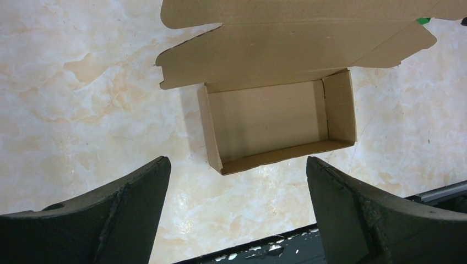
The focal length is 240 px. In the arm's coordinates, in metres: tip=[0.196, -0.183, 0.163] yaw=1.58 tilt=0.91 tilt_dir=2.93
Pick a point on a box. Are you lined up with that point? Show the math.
Box: at (270, 61)
Going straight down, the gripper lands at: (207, 149)
Error right in the image ≈ 0.051 m
Error up in the image ≈ 0.087 m
Image right, in the arm's axes = (cos(yaw), sin(yaw)) = (cos(1.58), sin(1.58)) = (-0.009, 1.000)
Image up, in the arm's axes = (-sin(yaw), cos(yaw)) = (-1.000, -0.009)
Move = error right · image right + error up · image up = 0.051 · (-0.009, 1.000) + 0.087 · (-1.000, -0.009) = (-0.087, 0.050) m
Goal = tip + move = (0.196, -0.183) + (-0.087, 0.050) = (0.109, -0.133) m
Length of the move = √((-0.087)² + 0.050²) = 0.100 m
Lined up (within 0.02 m)? 0.100 ≥ 0.02, so no
